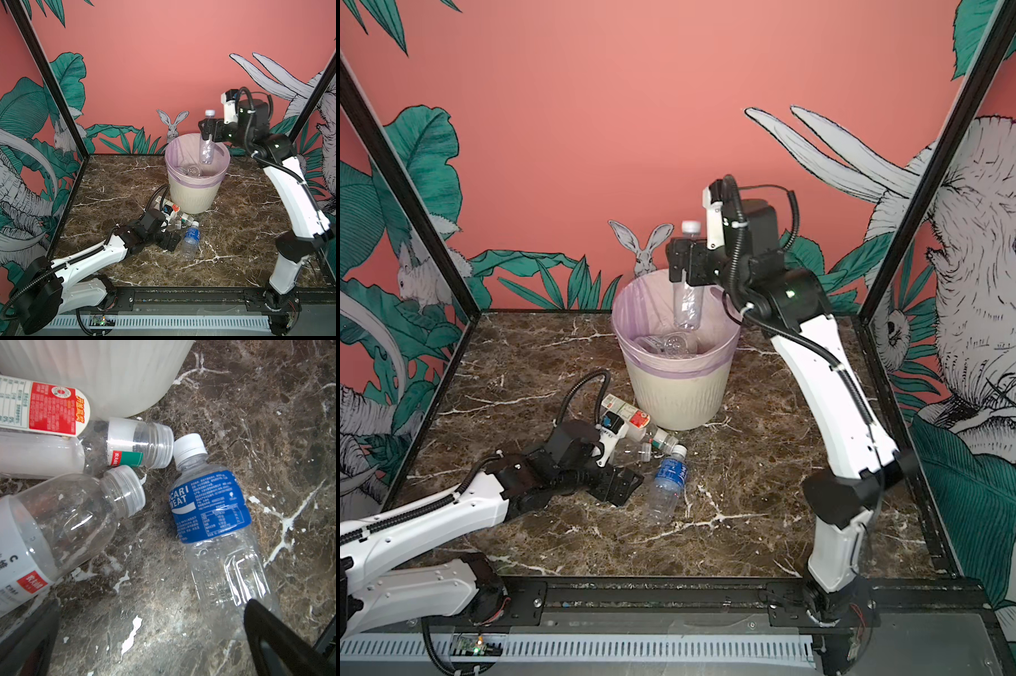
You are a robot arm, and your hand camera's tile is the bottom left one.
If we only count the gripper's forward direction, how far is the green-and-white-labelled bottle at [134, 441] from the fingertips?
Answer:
Around 0.108 m
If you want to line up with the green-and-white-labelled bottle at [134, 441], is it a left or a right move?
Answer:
Left
